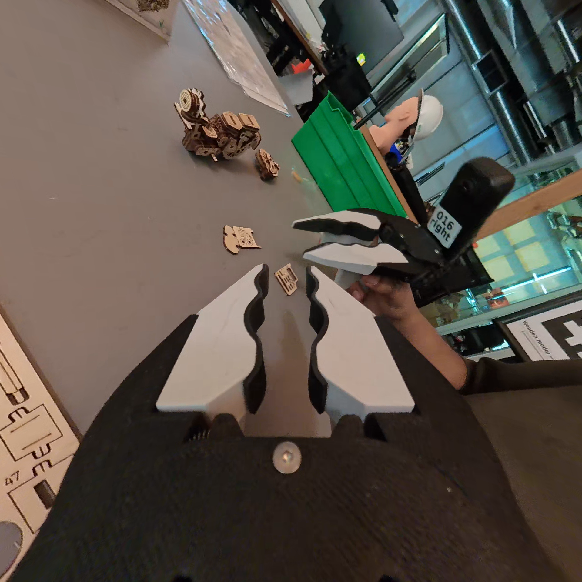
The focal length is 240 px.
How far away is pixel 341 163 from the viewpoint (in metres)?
0.46

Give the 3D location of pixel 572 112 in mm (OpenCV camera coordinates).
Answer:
(3902, -2478, 3386)

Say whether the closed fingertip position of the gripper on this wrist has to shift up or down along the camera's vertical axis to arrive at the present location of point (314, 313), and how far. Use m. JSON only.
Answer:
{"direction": "down", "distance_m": 0.024}

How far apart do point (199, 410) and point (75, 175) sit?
0.16 metres

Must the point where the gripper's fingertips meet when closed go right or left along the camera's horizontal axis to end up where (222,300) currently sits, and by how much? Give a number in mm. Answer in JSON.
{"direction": "left", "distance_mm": 29}

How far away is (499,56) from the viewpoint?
4.33 meters

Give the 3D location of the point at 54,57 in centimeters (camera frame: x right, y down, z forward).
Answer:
(-15.9, -15.7, 16.4)

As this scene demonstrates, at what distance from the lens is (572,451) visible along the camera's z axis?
20.9 cm

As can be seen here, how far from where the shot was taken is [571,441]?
0.714 ft

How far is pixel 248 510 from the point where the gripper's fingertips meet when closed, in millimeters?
122

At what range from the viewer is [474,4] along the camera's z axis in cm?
429.5

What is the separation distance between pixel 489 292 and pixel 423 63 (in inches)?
200.03

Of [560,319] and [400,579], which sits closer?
[400,579]

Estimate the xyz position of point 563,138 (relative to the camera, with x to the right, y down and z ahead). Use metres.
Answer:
(4.032, -2.254, 3.607)

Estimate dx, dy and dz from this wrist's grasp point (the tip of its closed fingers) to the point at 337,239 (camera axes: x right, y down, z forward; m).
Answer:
(0.050, -0.040, 0.106)

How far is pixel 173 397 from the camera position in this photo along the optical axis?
0.07 m

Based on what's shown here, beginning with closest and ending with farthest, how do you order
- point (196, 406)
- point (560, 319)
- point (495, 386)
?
1. point (196, 406)
2. point (495, 386)
3. point (560, 319)

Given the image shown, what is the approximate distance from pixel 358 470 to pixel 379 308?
0.923ft

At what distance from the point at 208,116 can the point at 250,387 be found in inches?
12.91

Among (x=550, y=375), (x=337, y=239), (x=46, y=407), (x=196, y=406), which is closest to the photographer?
(x=196, y=406)

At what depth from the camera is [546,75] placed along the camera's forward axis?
343.6 centimetres

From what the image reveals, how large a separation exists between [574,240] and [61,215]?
251.30 inches

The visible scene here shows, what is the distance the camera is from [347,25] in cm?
458.4

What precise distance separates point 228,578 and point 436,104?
1955 mm

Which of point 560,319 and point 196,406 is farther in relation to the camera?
point 560,319

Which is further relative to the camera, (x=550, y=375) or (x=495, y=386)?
(x=495, y=386)

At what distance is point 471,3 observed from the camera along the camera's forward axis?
14.175ft
